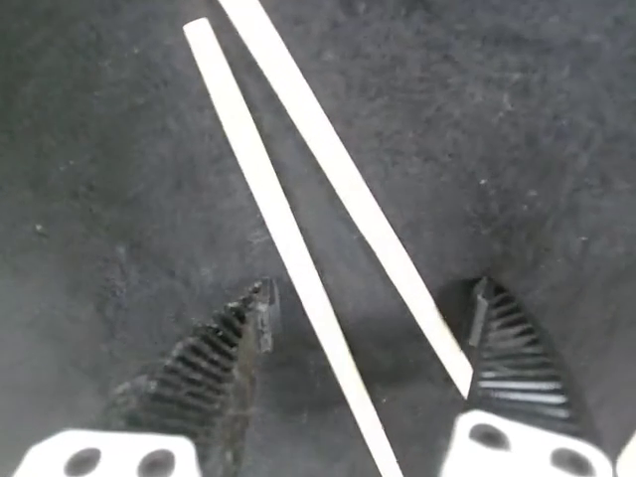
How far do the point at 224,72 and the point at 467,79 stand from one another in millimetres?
51

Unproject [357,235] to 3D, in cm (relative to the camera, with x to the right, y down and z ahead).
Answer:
(1.1, 0.1, 11.3)

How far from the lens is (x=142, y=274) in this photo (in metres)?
0.124

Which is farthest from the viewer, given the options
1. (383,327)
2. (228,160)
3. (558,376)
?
(383,327)

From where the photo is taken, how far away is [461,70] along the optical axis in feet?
0.303

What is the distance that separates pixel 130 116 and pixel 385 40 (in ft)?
0.190

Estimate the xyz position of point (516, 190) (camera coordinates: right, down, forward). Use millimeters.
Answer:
(47, -10, 104)

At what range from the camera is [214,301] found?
0.128 metres

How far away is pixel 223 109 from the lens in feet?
0.327

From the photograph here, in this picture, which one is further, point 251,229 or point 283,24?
point 251,229

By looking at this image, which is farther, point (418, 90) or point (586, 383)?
point (586, 383)

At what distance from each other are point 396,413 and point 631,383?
69mm

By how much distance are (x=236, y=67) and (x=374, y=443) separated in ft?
0.413

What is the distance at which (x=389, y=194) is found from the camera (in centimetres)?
10.7

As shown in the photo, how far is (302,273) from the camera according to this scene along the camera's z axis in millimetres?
120

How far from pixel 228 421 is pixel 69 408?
100mm

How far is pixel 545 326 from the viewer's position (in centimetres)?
12.3

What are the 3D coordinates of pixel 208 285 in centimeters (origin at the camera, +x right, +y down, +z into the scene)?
(-2.9, 1.5, 12.5)

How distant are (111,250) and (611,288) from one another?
0.428ft

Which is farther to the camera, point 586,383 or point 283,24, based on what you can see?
point 586,383

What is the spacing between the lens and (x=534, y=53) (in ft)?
0.295

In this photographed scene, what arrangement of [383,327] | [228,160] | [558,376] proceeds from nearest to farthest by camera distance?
1. [558,376]
2. [228,160]
3. [383,327]

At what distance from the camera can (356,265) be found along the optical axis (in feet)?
0.386
